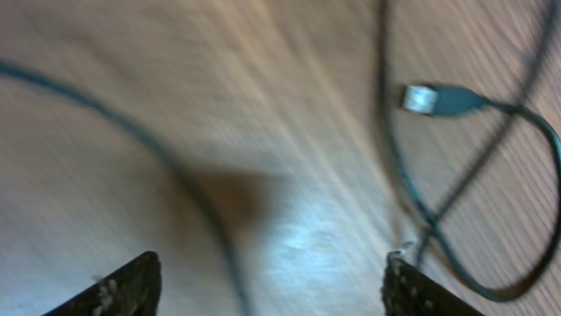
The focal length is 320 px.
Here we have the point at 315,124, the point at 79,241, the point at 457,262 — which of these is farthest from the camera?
the point at 457,262

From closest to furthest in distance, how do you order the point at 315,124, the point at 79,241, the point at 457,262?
the point at 79,241, the point at 315,124, the point at 457,262

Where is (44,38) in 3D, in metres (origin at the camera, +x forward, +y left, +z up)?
(0.119, 0.090, 0.045)

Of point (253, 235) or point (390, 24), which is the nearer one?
point (253, 235)

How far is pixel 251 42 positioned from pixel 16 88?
0.305 ft

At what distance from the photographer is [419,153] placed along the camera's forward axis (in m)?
0.169

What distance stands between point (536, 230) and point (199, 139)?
0.208 metres

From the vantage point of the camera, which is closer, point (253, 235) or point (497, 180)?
point (253, 235)

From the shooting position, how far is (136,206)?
128 millimetres

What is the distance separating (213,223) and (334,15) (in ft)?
0.373

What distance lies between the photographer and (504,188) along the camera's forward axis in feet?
0.615

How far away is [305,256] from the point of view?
0.150 m

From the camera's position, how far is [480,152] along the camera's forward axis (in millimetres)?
182

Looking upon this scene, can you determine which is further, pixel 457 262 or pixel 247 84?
pixel 457 262

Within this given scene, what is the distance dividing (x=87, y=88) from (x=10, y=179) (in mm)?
43

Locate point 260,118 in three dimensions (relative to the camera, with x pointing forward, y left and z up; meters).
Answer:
(0.144, 0.009, 0.018)

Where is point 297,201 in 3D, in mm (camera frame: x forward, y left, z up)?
(149, -8, -20)

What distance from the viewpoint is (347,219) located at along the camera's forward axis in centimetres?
15.6

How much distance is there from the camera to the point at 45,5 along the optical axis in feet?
0.390

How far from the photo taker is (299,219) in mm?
149

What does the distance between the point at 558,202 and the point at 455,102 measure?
10.4 centimetres

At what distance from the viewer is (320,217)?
0.152m

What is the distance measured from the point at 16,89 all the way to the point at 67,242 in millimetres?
60
